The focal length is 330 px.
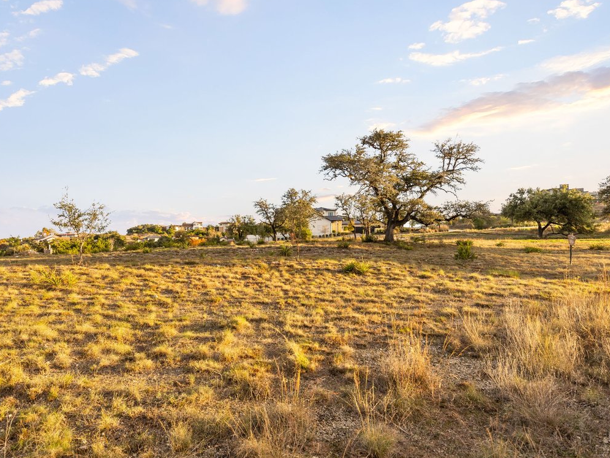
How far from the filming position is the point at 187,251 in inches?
905

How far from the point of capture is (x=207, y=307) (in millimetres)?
10609

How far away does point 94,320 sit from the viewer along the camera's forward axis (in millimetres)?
8978

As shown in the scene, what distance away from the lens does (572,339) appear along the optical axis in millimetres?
6220

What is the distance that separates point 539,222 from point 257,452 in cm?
4837

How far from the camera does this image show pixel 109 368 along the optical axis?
6231 mm

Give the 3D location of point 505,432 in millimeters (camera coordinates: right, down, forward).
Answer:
(2476, 2519, 4226)

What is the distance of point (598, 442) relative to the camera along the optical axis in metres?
3.96

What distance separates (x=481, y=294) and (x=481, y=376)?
7.17 meters

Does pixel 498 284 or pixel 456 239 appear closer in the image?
pixel 498 284

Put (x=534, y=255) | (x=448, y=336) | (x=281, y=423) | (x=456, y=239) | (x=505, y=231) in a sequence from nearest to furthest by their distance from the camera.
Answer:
(x=281, y=423) < (x=448, y=336) < (x=534, y=255) < (x=456, y=239) < (x=505, y=231)

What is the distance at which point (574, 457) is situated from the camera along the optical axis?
3737mm

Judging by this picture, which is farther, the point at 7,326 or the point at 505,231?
the point at 505,231

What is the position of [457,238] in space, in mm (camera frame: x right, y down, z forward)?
(17776, 1083, 39499)

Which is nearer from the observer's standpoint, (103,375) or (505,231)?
(103,375)

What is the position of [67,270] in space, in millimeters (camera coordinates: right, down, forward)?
(-10919, 1891, 14930)

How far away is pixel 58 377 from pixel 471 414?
6642 mm

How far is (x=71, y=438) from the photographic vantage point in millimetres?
4017

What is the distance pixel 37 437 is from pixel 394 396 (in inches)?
187

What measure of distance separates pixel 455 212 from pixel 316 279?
1891 centimetres

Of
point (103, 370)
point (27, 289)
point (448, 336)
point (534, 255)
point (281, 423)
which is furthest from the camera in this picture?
point (534, 255)

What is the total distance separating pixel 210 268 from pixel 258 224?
29.3 m

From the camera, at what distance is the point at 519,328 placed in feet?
23.0
